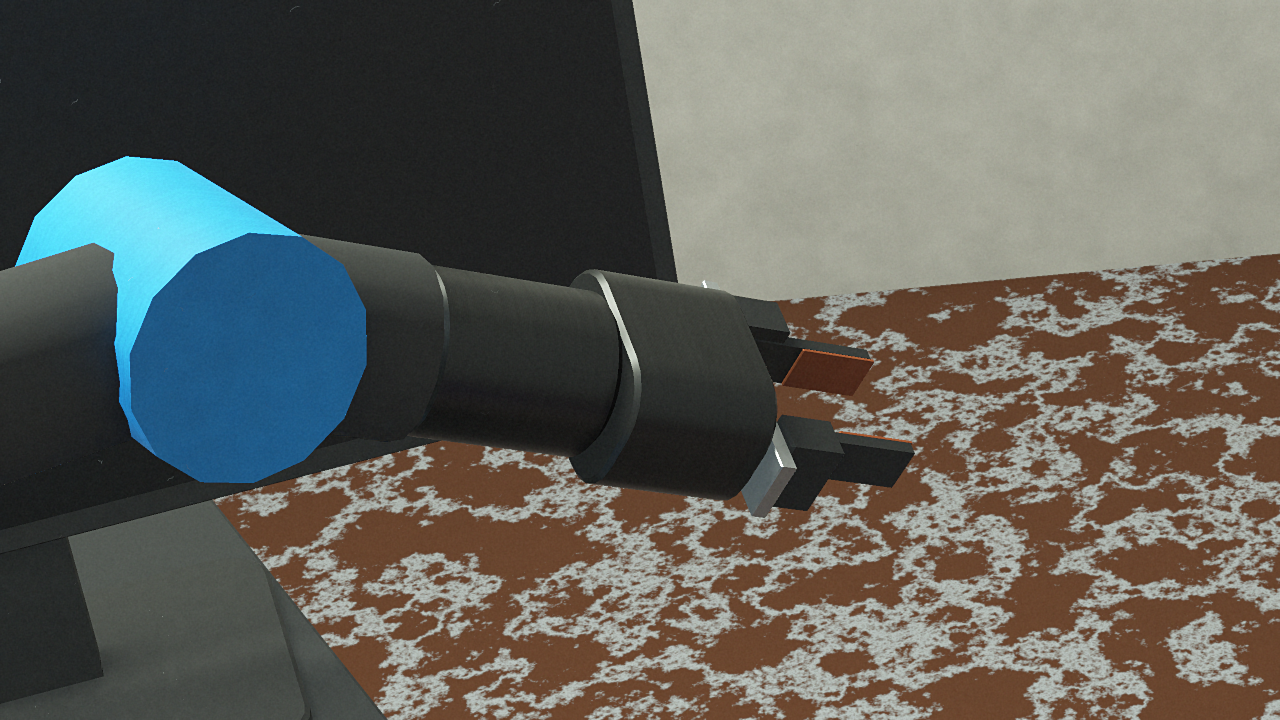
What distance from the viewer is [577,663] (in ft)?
9.377

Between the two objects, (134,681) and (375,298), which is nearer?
(375,298)

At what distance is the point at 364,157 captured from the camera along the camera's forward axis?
127.4 centimetres

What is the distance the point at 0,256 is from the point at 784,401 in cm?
203.9

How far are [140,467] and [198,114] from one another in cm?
16.0

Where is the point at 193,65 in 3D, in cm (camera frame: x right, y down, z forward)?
(-18.0, -11.9, 123.9)

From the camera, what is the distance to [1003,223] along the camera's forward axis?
3389 millimetres

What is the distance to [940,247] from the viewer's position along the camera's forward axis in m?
3.410

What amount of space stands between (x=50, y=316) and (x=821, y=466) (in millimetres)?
259

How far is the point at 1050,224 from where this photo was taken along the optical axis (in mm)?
3385

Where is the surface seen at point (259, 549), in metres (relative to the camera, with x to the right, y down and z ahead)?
(-0.388, 0.193, 3.137)

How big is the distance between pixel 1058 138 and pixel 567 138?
210.4 centimetres

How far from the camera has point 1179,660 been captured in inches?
106.90

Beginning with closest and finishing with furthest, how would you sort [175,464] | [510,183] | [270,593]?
[175,464] < [510,183] < [270,593]

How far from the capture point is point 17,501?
4.263 feet

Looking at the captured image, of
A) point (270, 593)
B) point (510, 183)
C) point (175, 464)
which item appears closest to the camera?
point (175, 464)

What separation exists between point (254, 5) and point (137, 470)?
211mm

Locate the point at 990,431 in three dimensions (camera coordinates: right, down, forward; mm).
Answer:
(356, 73, 3125)

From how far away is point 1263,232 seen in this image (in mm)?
3366

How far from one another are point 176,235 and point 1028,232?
101.79 inches

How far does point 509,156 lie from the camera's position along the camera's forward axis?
50.80 inches

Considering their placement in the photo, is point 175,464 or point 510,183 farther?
point 510,183
